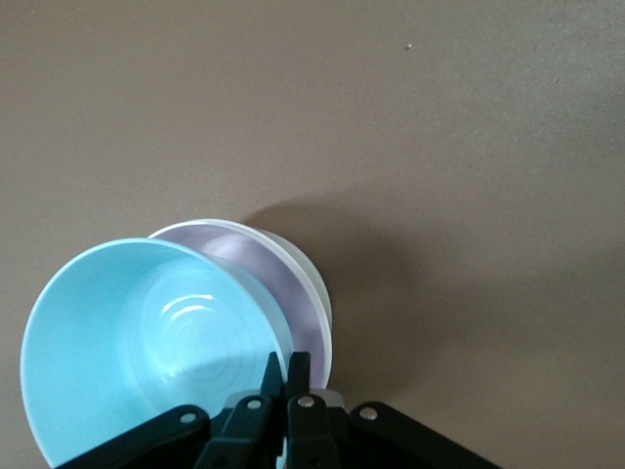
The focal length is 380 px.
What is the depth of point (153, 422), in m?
0.11
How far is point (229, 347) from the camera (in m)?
0.18
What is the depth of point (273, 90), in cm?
20.7
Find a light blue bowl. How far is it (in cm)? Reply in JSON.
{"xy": [144, 327], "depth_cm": 17.9}
